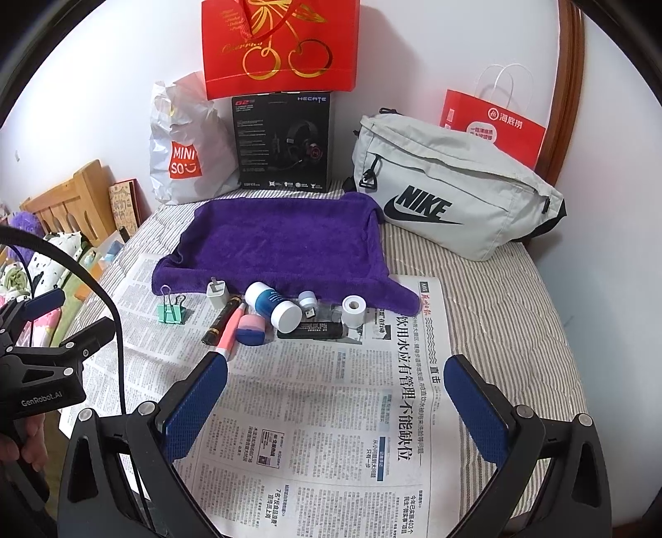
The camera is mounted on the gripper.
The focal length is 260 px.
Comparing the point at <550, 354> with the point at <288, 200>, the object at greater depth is the point at <288, 200>.
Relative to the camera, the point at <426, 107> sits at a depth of 0.455 m.
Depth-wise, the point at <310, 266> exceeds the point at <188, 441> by 0.322 m.
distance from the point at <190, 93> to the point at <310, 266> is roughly 0.426 m
